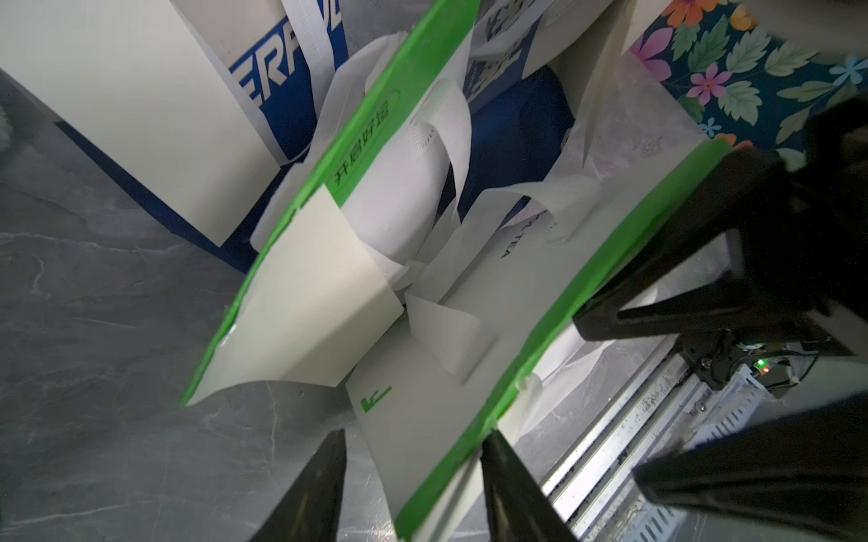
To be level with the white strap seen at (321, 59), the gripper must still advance 8.5 in.
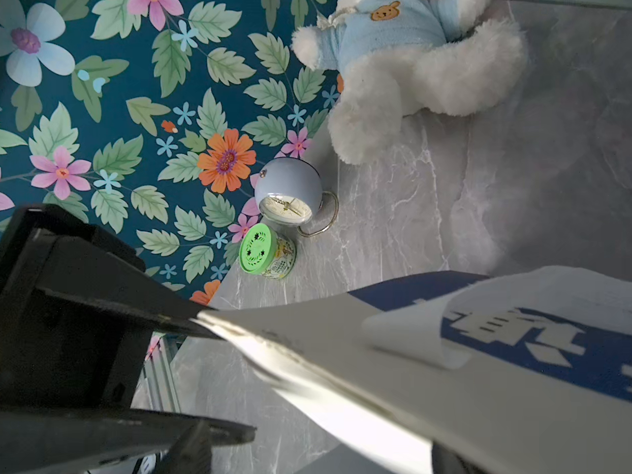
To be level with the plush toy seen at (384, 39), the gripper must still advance 13.7 in.
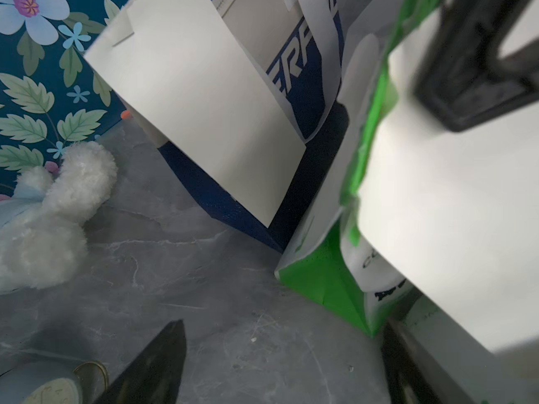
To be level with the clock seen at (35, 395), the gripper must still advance 3.3 in.
